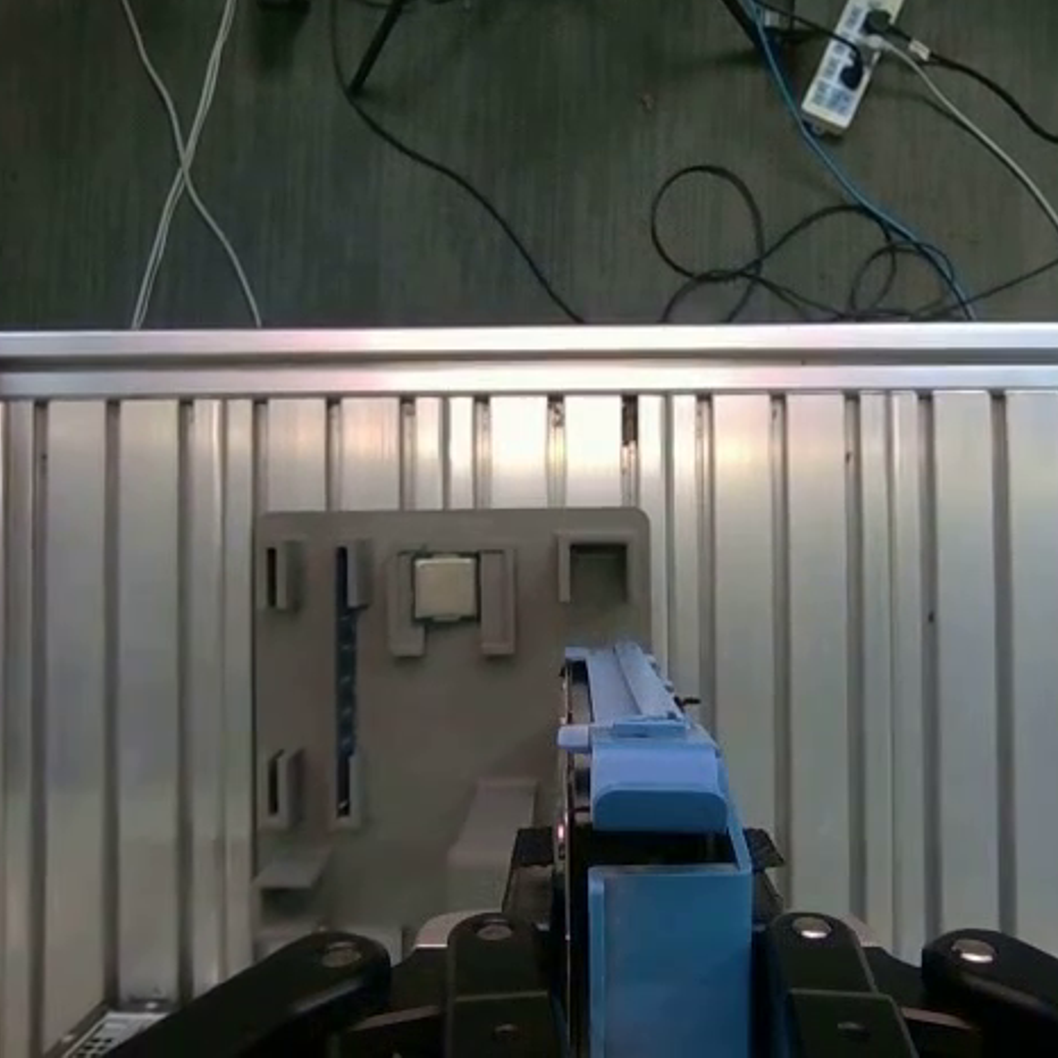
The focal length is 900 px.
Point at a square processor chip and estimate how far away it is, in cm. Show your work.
Position in the image: (446, 584)
Edge pixels: (446, 555), (446, 620)
Apparent span = 620 − 555 = 65 px
Real span ≈ 3.4 cm
Distance = focal length × real span / apparent span = 900 × 3.4 / 65 = 47.1 cm
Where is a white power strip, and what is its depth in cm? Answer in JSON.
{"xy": [843, 55], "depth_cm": 131.8}
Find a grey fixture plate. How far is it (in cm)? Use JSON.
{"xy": [312, 650], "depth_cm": 47.3}
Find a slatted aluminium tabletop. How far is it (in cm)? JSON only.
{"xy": [991, 650], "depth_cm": 48.3}
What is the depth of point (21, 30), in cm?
135.5
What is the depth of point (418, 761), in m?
0.47
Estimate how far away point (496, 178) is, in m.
1.34
